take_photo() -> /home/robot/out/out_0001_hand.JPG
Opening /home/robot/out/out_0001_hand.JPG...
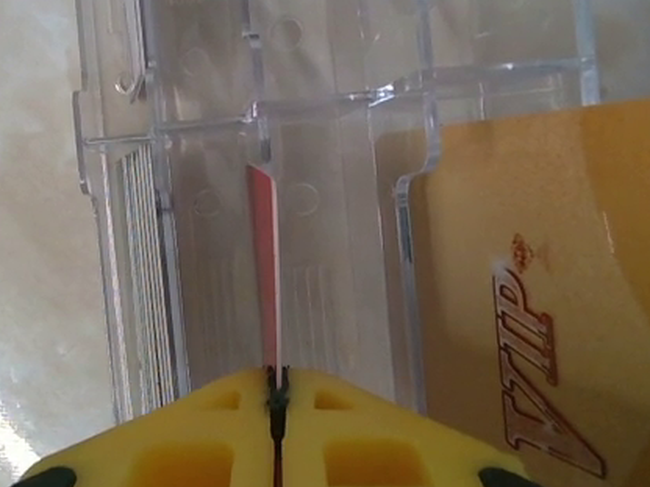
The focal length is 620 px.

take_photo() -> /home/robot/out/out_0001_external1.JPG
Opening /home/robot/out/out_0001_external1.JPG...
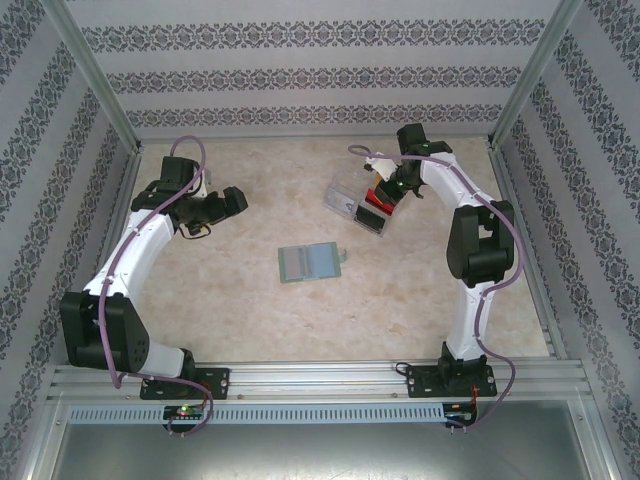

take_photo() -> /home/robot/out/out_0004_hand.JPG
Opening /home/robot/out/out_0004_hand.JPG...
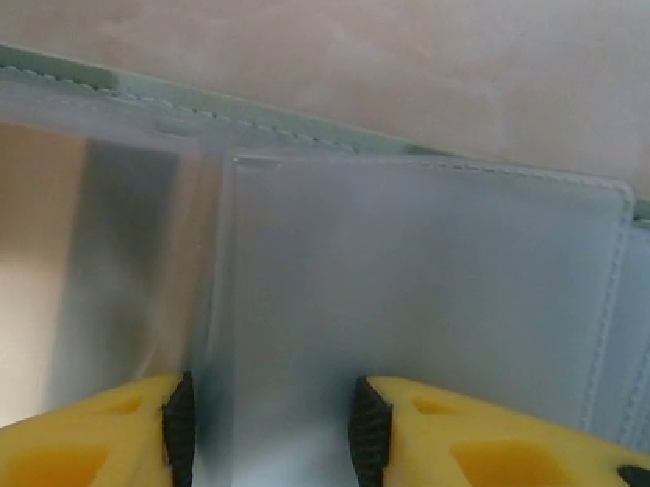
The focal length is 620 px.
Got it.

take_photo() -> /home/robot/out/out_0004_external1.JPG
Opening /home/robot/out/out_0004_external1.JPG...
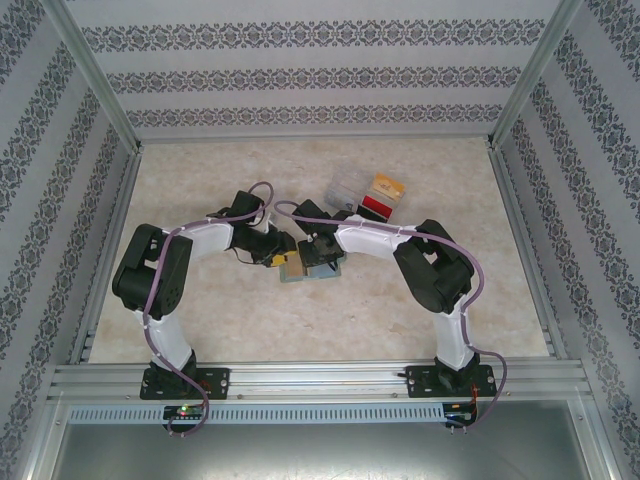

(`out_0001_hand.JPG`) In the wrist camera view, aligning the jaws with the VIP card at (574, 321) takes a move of 4.0 cm to the right and 1.8 cm up.
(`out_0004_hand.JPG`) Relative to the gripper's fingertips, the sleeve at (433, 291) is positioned 2.1 cm to the right, 2.1 cm up and 0.0 cm back.
